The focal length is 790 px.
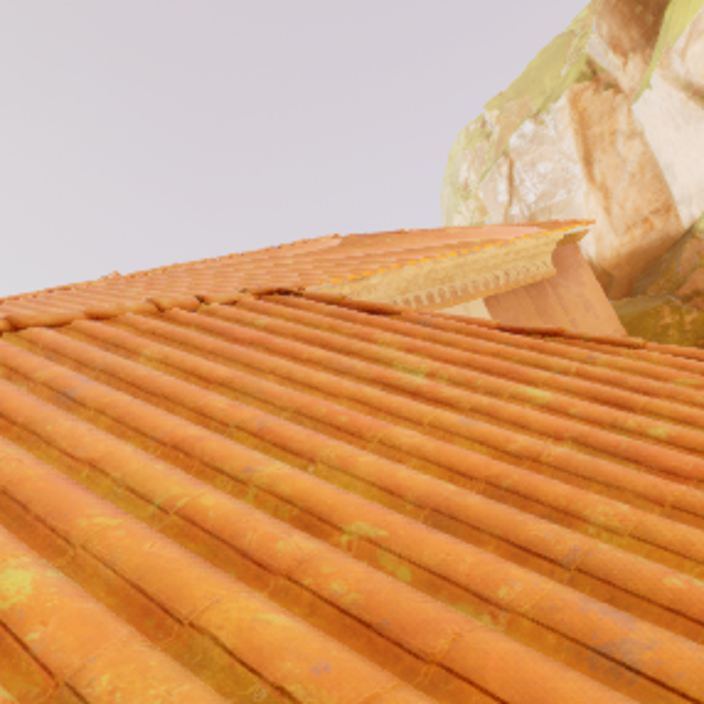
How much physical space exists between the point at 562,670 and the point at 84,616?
33.4 inches

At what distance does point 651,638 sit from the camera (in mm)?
1504

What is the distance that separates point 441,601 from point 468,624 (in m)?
0.16

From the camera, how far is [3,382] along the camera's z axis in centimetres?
261

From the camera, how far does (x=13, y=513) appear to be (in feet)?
5.85

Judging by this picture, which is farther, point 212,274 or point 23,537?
point 212,274

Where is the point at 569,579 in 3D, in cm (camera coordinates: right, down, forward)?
(47, 51, 178)

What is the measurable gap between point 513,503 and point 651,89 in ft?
61.6

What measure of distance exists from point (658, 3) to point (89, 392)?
65.4 ft

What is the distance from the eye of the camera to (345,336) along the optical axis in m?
3.84

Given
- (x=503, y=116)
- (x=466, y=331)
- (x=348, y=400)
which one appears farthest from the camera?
(x=503, y=116)

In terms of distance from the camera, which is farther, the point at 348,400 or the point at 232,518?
the point at 348,400

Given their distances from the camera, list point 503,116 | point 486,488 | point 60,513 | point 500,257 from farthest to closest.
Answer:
point 503,116 → point 500,257 → point 486,488 → point 60,513

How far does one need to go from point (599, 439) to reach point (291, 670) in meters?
1.60

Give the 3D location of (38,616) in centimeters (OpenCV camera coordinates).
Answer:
(-57, 48, 133)

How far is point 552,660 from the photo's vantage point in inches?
56.0

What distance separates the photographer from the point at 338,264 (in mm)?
11562

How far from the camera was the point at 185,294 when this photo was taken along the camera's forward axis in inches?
401

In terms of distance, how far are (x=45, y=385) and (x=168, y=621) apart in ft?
4.95

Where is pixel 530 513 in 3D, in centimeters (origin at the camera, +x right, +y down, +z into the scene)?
(45, 43, 211)

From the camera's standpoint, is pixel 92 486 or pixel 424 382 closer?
pixel 92 486

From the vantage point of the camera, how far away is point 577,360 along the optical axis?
3.71 meters

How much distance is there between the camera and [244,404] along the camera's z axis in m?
2.67
